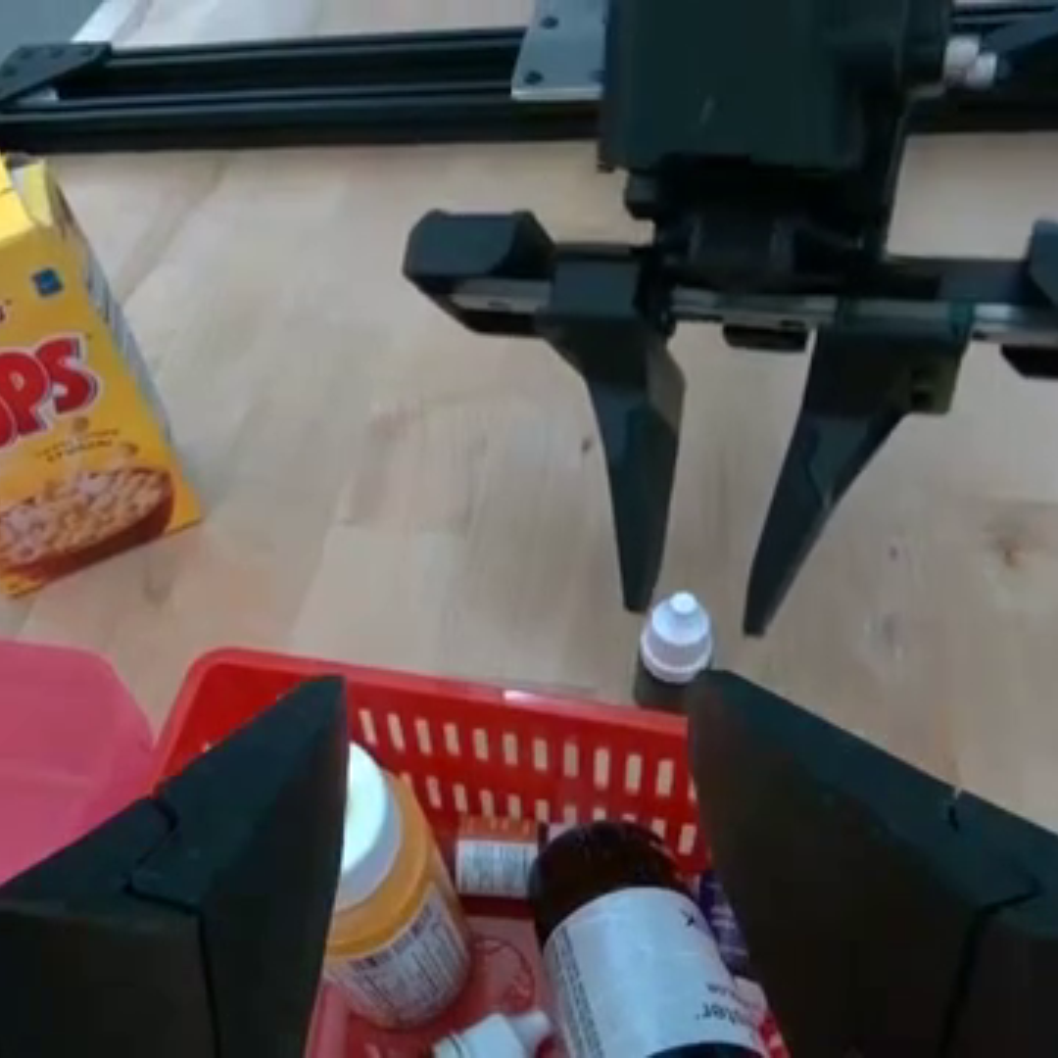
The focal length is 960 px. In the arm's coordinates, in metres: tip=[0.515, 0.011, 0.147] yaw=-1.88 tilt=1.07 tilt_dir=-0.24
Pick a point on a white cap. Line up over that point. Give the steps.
White cap: pixel (674, 642)
Spot straight below the gripper: (545, 975)
Gap right in the image: about 0.037 m
Gap up in the image: about 0.075 m
Image right, in the arm's axes = (cos(yaw), sin(yaw)) = (cos(-1.88), sin(-1.88)) = (-0.304, -0.953)
Image up, in the arm's axes = (-sin(yaw), cos(yaw)) = (0.953, -0.304)
Move = gap right * image right + gap up * image up = 0.037 * (-0.304, -0.953) + 0.075 * (0.953, -0.304) = (0.060, -0.058) m
Goal = tip + move = (0.515, 0.011) + (0.060, -0.058) = (0.575, -0.047) m
Distance to move = sqrt(0.060^2 + (-0.058)^2) = 0.083 m
Lined up already (within 0.02 m)? 0.083 >= 0.02, so no
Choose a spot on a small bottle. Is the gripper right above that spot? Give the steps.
Small bottle: pixel (642, 985)
Spot straight below the gripper: (545, 975)
Gap right in the image: about 0.017 m
Gap up in the image: about -0.005 m
Image right, in the arm's axes = (cos(yaw), sin(yaw)) = (cos(-1.88), sin(-1.88)) = (-0.304, -0.953)
Image up, in the arm's axes = (-sin(yaw), cos(yaw)) = (0.953, -0.304)
Move = gap right * image right + gap up * image up = 0.017 * (-0.304, -0.953) + (-0.005) * (0.953, -0.304) = (-0.010, -0.015) m
Goal = tip + move = (0.515, 0.011) + (-0.010, -0.015) = (0.505, -0.004) m
Distance to move = sqrt((-0.010)^2 + (-0.015)^2) = 0.018 m
Lined up (within 0.02 m)? 0.018 < 0.02, so yes
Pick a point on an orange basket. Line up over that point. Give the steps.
Orange basket: pixel (518, 753)
Spot straight below the gripper: (545, 975)
Gap right in the image: about -0.003 m
Gap up in the image: about 0.047 m
Image right, in the arm's axes = (cos(yaw), sin(yaw)) = (cos(-1.88), sin(-1.88)) = (-0.304, -0.953)
Image up, in the arm's axes = (-sin(yaw), cos(yaw)) = (0.953, -0.304)
Move = gap right * image right + gap up * image up = -0.003 * (-0.304, -0.953) + 0.047 * (0.953, -0.304) = (0.046, -0.011) m
Goal = tip + move = (0.515, 0.011) + (0.046, -0.011) = (0.561, 0.000) m
Distance to move = sqrt(0.046^2 + (-0.011)^2) = 0.047 m
Lined up already (within 0.02 m)? 0.047 >= 0.02, so no
